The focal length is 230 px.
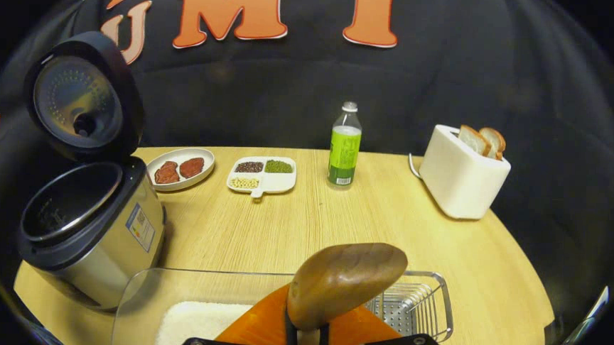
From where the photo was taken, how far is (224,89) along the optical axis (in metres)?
0.631

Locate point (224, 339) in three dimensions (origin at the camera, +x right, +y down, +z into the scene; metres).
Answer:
(-0.035, 0.081, 0.067)

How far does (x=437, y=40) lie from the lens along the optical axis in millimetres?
511

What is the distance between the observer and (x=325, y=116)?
2.247 feet

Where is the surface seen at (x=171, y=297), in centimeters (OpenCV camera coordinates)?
(-16.6, 17.1, 20.0)

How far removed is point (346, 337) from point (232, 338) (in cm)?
5.0

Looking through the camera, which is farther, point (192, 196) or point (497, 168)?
point (192, 196)

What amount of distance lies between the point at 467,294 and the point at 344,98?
63.8cm

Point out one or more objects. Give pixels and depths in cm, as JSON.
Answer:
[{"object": "wooden spoon", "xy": [345, 283], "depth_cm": 6.9}]

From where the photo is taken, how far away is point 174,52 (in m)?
0.537

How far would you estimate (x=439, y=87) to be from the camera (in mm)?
603

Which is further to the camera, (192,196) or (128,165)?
(192,196)

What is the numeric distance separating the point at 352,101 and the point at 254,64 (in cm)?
31.7

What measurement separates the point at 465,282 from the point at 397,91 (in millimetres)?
610

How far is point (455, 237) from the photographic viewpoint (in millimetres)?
366

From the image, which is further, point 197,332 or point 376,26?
point 376,26

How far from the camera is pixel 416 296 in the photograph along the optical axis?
223mm

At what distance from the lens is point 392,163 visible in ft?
2.139
